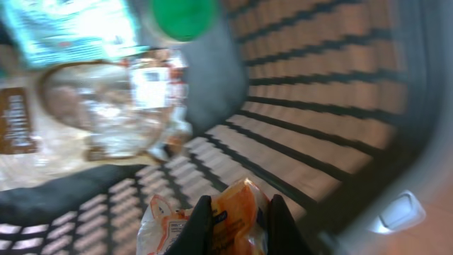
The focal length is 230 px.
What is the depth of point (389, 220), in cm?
13.9
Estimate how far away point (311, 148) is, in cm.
21.5
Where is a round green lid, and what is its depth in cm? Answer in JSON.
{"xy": [182, 16], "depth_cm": 23.6}
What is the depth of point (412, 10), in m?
0.158
